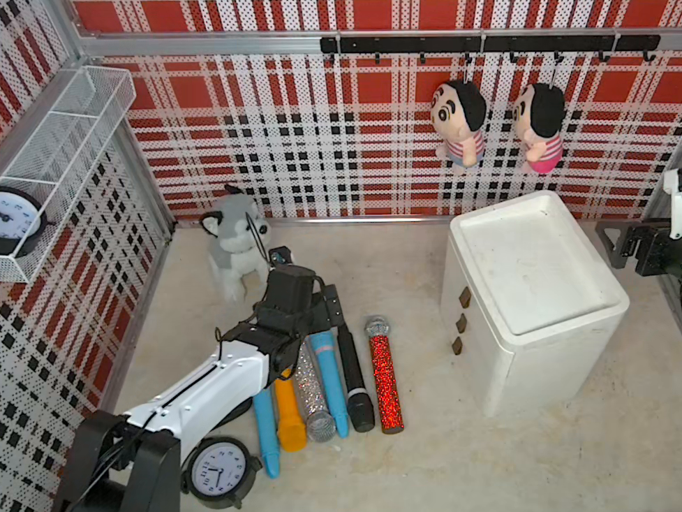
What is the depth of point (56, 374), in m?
0.872
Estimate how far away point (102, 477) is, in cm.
48.0
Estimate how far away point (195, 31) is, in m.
0.913
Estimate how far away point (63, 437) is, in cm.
88.8
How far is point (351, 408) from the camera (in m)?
0.905
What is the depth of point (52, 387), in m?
0.857
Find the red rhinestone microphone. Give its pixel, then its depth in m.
(387, 391), 0.927 m
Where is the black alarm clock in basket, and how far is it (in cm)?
(8, 221), 65.4 cm
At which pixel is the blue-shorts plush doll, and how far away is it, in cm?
(458, 110), 93.0 cm
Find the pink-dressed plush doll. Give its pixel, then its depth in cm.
(539, 108), 95.5 cm
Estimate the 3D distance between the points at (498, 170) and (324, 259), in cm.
45.4
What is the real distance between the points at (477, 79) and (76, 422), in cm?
98.4
